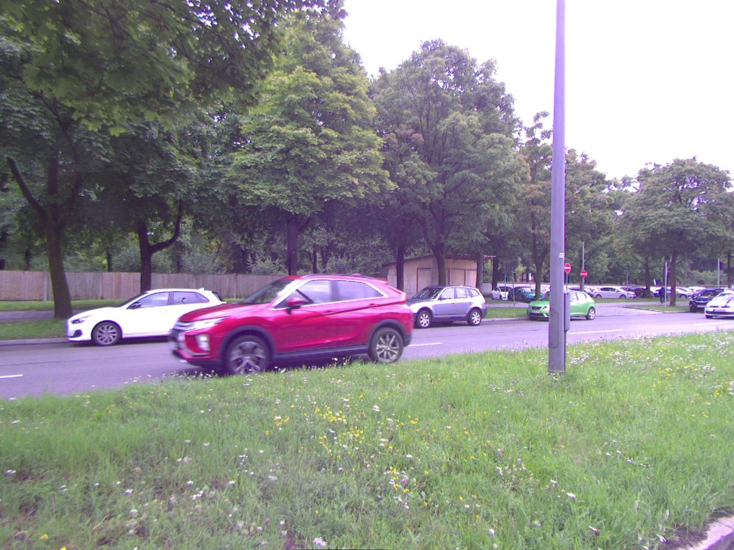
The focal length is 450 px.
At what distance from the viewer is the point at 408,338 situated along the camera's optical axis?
864cm

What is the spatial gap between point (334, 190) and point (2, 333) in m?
10.6

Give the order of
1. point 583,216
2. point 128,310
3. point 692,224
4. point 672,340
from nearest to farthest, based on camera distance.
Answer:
1. point 672,340
2. point 128,310
3. point 583,216
4. point 692,224

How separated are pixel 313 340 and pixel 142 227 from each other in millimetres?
17589

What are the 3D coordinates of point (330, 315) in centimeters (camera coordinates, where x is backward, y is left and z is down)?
(-766, 64, 66)

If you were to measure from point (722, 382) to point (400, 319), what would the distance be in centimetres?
466

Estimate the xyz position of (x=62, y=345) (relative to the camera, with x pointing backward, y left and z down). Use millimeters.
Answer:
(-10825, 7563, 1678)

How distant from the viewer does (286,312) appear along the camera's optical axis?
23.8 ft

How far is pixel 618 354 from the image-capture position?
7919mm

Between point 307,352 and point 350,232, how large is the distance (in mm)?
22780

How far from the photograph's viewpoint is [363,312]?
8.00 meters

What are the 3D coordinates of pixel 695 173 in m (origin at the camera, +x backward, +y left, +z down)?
(-33.61, -23.41, -7.01)

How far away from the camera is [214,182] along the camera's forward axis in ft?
62.2

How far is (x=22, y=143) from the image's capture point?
10.3 meters

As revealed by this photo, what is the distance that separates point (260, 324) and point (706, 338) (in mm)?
9544

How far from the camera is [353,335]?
26.0 feet

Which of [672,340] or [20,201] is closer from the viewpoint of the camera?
[672,340]

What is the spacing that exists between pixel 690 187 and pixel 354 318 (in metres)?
35.8

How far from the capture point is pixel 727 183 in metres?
34.1

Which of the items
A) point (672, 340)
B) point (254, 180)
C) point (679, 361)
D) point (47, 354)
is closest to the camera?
point (679, 361)

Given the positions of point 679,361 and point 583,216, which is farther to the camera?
point 583,216

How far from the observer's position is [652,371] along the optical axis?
6.71 meters

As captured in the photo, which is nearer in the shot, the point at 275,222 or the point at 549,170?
the point at 549,170
